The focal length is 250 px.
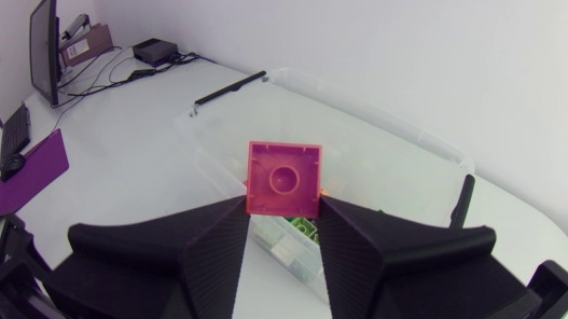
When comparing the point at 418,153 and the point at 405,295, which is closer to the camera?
the point at 405,295

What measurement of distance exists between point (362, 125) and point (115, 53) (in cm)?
128.2

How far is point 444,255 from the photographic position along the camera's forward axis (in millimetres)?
39

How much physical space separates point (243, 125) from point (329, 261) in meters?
0.26

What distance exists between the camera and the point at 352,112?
0.29 meters

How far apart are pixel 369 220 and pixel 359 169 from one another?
0.876 feet

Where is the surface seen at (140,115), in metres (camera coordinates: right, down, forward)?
(-0.374, -0.106, 0.554)

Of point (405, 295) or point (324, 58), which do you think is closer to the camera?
point (405, 295)

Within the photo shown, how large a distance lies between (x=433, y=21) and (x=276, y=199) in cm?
43.4

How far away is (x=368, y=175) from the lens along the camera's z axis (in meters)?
0.31

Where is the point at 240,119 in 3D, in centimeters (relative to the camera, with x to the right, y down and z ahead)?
(-5.6, -5.2, 31.2)

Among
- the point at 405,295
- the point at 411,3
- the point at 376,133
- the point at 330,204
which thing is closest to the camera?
the point at 405,295

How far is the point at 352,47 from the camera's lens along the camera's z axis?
1.519 ft

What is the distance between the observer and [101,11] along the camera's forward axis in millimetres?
1332

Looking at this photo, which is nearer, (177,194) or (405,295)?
(405,295)

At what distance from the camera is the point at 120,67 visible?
81.7 cm

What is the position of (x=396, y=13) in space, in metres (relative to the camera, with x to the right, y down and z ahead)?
(0.210, -0.267, 0.362)

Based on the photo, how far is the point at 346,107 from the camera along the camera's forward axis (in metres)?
0.29

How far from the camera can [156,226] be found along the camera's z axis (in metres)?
0.05

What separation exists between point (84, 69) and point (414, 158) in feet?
4.43

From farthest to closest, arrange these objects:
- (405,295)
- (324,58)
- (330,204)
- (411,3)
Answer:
(324,58) > (411,3) > (330,204) > (405,295)

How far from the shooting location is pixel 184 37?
80.8 cm

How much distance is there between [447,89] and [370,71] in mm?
170
